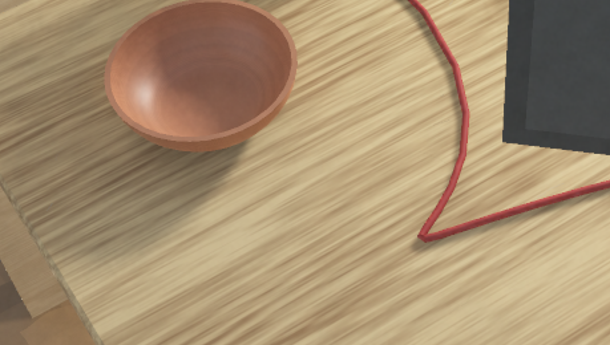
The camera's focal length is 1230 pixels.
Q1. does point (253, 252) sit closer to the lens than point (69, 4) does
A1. yes

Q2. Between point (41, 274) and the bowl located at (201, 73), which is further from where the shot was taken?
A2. point (41, 274)

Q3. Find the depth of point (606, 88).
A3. 45 cm

